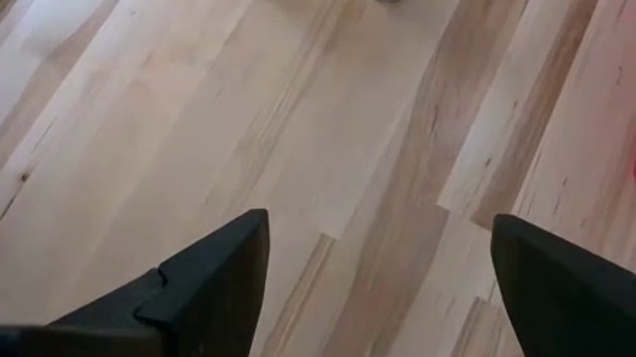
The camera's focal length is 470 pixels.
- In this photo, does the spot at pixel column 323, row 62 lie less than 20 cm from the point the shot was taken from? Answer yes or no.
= No.
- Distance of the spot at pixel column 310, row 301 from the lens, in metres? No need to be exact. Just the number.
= 0.29
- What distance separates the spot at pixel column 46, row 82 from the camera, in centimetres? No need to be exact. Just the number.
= 33
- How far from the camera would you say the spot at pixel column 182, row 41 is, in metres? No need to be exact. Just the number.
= 0.33
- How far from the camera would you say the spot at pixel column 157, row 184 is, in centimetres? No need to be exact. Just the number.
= 31
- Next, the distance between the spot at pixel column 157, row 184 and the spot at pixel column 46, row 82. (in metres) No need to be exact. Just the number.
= 0.11
